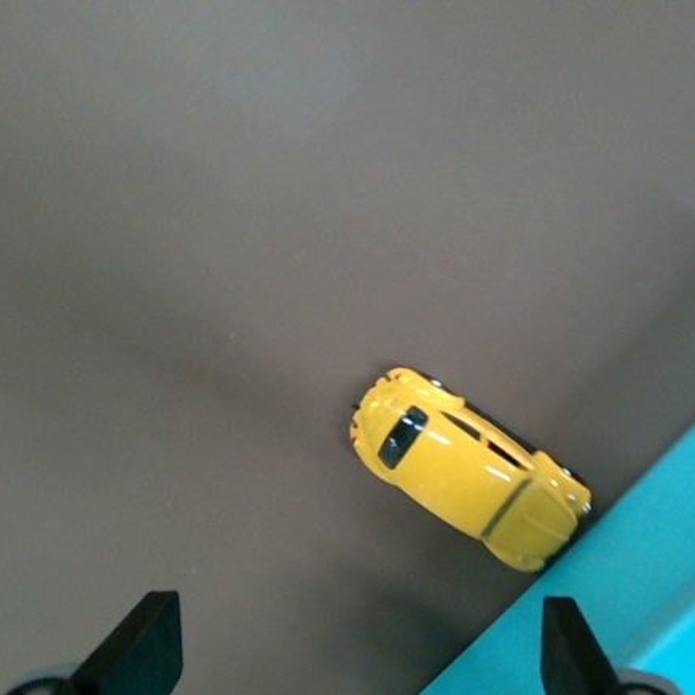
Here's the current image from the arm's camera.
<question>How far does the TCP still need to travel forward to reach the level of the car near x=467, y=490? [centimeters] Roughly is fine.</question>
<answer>8 cm</answer>
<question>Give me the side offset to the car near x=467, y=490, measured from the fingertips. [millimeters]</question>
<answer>36 mm right</answer>
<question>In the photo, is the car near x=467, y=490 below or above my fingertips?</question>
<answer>above</answer>
